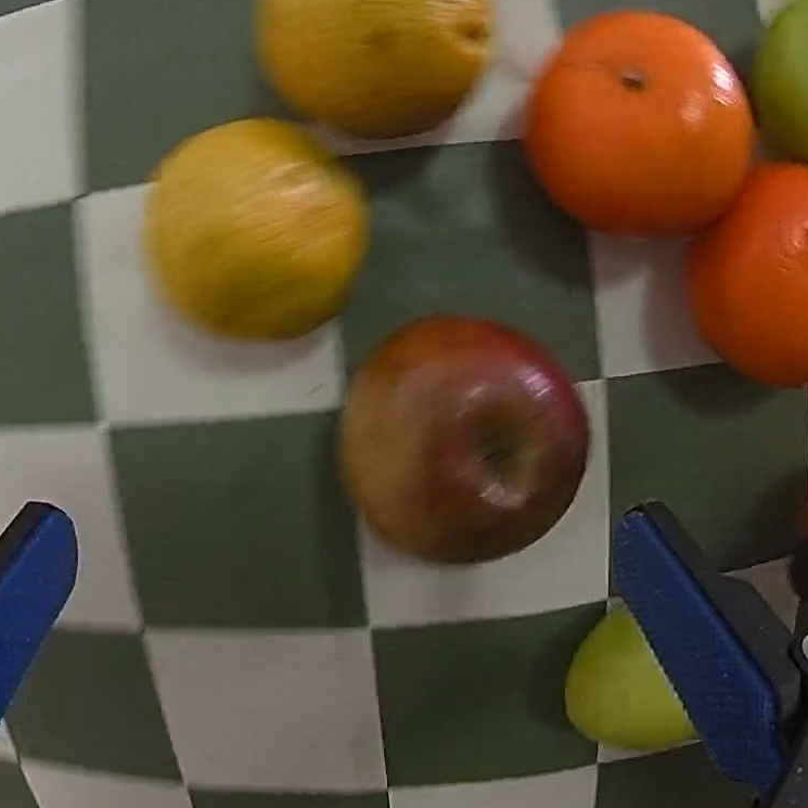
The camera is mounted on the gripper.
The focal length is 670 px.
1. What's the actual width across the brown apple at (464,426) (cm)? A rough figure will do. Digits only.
6
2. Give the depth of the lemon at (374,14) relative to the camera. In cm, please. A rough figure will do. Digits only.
15
